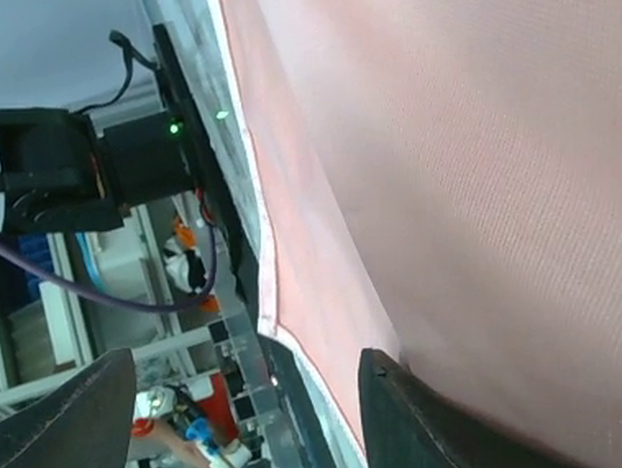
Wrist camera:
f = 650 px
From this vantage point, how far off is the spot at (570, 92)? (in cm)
In camera coordinates, the spot at (570, 92) has a depth of 6.6cm.

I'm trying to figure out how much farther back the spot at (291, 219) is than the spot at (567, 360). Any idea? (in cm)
The spot at (291, 219) is farther from the camera than the spot at (567, 360) by 13.0cm.

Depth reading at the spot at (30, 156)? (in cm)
The photo places the spot at (30, 156) at a depth of 42.4cm.

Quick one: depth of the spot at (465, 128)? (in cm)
The depth of the spot at (465, 128) is 8.6cm.

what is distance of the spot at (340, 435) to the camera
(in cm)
The photo places the spot at (340, 435) at a depth of 28.1cm.

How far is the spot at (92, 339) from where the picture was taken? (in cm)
The spot at (92, 339) is at a depth of 223.0cm.

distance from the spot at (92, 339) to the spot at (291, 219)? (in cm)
The distance of the spot at (92, 339) from the spot at (291, 219) is about 219.6cm.

